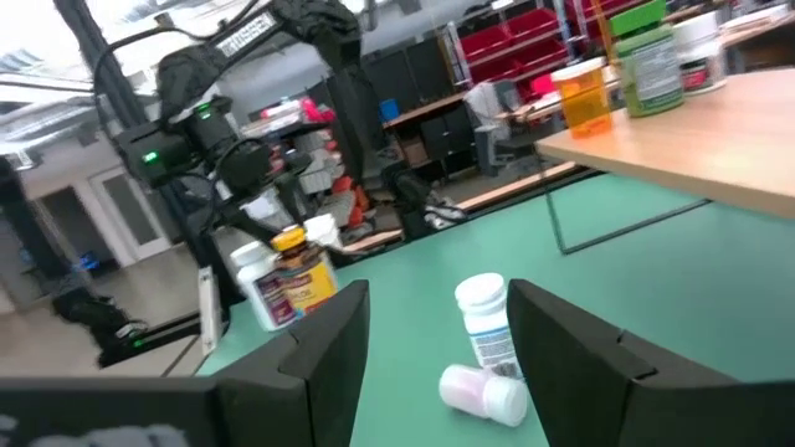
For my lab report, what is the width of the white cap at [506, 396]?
3.3 centimetres

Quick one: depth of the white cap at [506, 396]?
28.4 centimetres

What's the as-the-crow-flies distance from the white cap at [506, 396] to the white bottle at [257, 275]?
39.3 centimetres

